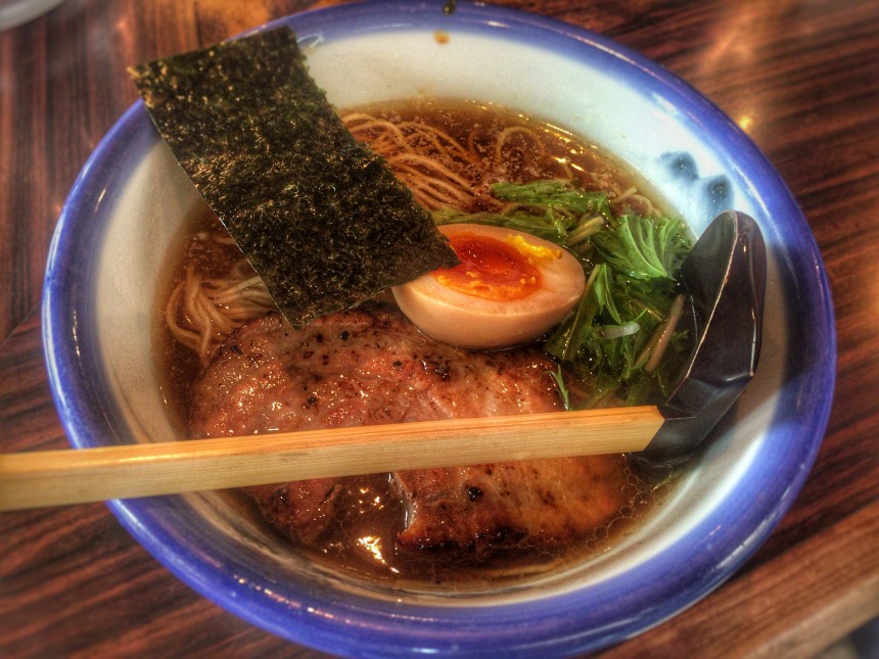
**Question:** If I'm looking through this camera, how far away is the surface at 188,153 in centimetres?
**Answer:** Approx. 23.8 centimetres.

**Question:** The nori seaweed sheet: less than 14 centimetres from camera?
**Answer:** No.

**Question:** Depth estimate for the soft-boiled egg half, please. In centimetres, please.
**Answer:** Approx. 23.5 centimetres.

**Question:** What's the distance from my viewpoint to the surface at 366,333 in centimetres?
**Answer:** Approx. 24.2 centimetres.

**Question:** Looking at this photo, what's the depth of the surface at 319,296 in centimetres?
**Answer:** Approx. 23.4 centimetres.

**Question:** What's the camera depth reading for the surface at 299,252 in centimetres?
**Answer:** Approx. 23.6 centimetres.

